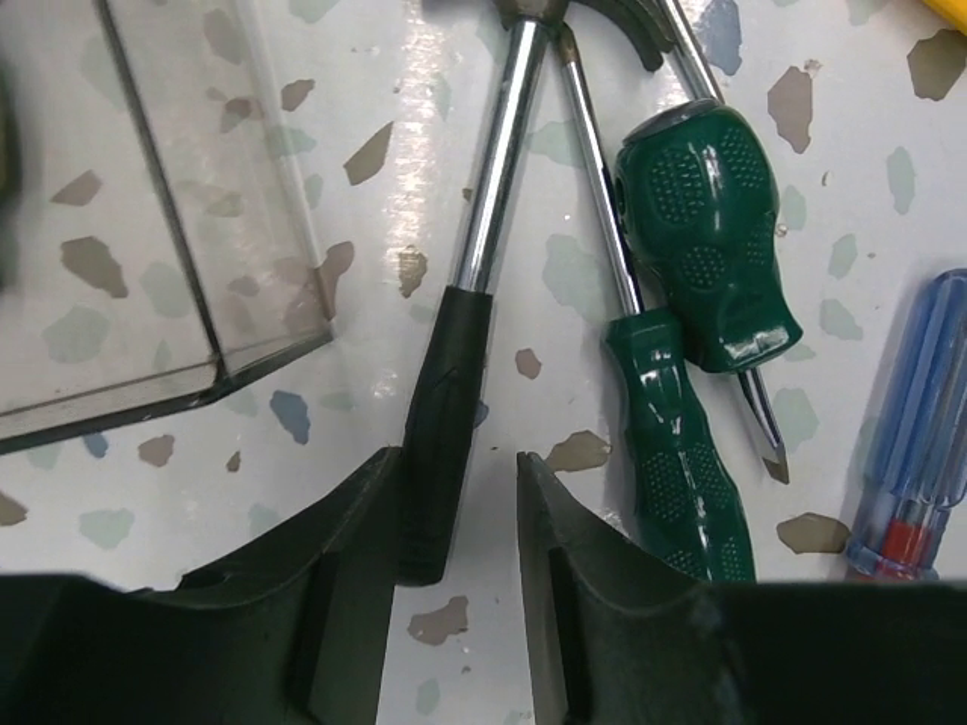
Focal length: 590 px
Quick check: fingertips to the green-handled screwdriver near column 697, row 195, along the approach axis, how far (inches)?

1.1 in

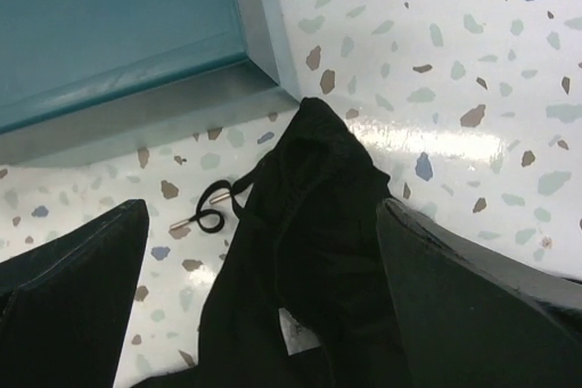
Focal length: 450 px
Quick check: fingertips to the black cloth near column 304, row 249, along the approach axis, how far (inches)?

3.0 in

